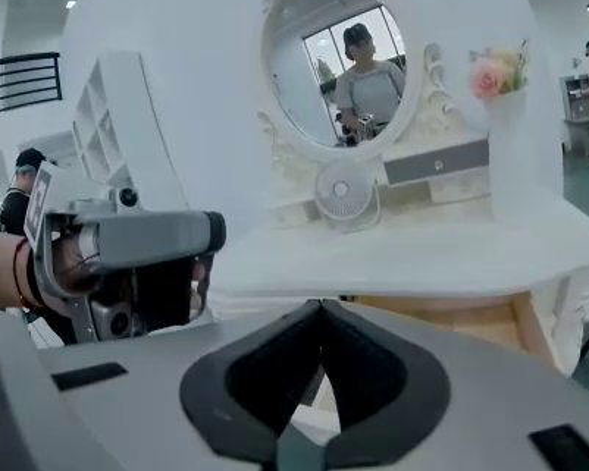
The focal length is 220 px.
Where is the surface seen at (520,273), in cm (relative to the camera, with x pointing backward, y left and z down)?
(-22.8, -31.7, 7.1)

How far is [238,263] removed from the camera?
0.656 meters

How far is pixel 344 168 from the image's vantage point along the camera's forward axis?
1.691ft

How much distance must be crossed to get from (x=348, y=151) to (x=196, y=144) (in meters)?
0.771

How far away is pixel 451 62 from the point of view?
0.385 meters

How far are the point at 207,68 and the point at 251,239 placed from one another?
75.6 cm

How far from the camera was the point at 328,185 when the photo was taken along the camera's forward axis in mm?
543

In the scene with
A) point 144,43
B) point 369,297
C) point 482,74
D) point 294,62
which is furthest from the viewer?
point 144,43

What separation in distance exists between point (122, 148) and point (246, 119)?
0.714 metres

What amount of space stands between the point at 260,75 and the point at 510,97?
28.84 inches

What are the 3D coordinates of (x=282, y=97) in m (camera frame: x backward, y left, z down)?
(-0.693, 0.052, -0.487)

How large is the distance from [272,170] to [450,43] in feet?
2.385

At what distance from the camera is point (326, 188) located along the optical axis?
1.794ft

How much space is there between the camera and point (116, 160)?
3.588 ft

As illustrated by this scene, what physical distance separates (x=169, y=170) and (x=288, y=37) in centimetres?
96.1

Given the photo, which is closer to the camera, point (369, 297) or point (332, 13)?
point (369, 297)

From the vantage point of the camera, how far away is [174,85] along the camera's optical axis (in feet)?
2.952

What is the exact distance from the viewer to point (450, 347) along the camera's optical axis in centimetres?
6.4

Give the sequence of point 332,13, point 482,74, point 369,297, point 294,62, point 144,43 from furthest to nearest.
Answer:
point 144,43 → point 294,62 → point 332,13 → point 369,297 → point 482,74

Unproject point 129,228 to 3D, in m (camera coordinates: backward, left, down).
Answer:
(-0.114, 0.094, -0.001)

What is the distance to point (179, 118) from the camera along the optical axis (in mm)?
977

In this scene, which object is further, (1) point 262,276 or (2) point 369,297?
(1) point 262,276

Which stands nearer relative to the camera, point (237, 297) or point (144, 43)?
point (237, 297)
